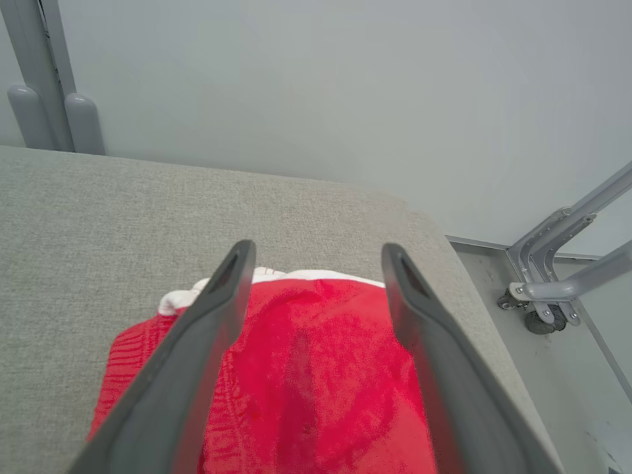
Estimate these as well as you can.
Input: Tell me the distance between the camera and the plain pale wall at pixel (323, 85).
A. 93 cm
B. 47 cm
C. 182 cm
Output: B
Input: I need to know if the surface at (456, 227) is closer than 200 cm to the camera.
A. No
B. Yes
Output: B
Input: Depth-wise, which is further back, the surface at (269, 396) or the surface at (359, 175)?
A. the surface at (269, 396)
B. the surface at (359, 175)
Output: B
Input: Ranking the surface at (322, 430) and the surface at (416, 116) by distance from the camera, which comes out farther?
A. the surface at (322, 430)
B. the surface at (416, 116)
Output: B
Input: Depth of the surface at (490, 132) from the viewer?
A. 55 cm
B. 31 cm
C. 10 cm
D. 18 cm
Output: A
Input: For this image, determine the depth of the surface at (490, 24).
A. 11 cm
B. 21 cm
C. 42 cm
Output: C
